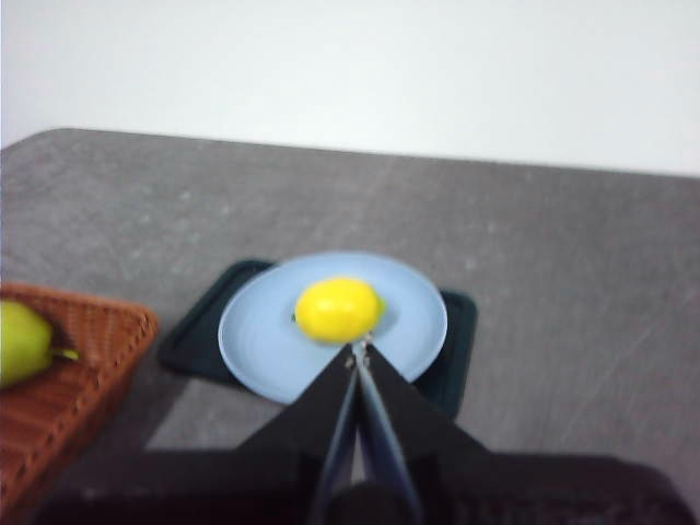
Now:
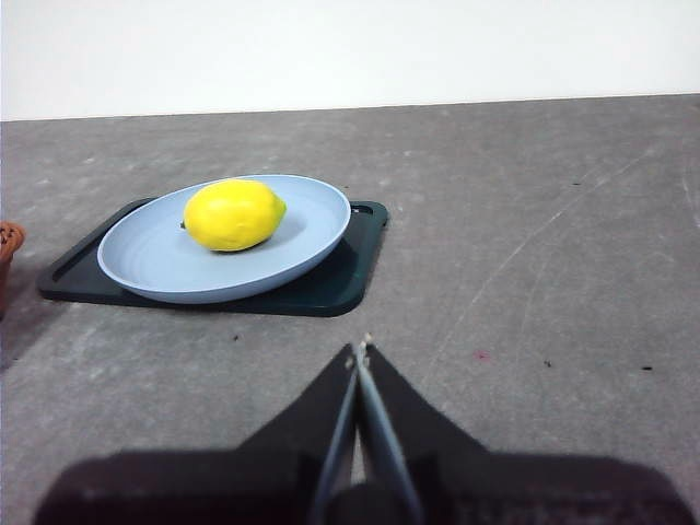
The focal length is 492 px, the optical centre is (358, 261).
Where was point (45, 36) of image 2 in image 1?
[144, 58]
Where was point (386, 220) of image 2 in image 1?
[475, 317]
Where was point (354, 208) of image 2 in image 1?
[444, 298]
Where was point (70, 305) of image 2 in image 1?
[190, 380]
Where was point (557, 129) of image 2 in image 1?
[644, 216]
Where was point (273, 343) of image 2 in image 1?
hidden
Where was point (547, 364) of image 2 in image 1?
out of view
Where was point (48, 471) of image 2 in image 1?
out of view
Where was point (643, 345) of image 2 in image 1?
out of view
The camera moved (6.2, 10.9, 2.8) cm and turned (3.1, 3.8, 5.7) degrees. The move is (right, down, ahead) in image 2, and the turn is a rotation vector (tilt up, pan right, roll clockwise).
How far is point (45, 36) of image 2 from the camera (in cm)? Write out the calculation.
Match in image 1: (144, 58)
Lens distortion: small
Corrected for the turn = (144, 58) rotated by (-3.1, -3.8, -5.7) degrees = (90, 106)
Disparity in y = 106 − 36 = 70 px
Pixels from centre = 106 − 261 = -155 px
Depth = (focal length × move down − pixels from centre × move ahead) / disparity = (492 × 10.9 − (-155) × 2.8) / 70 = (5362.8 − (-434)) / 70 = 5796.8 / 70 = 82.8 cm
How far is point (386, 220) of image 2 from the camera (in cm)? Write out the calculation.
Match in image 1: (475, 317)
Lens distortion: small
Corrected for the turn = (475, 317) rotated by (-3.1, -3.8, -5.7) degrees = (448, 333)
Disparity in y = 333 − 220 = 113 px
Pixels from centre = 333 − 261 = 72 px
Depth = (focal length × move down − pixels from centre × move ahead) / disparity = (492 × 10.9 − 72 × 2.8) / 113 = (5362.8 − 201.6) / 113 = 5161.2 / 113 = 45.7 cm
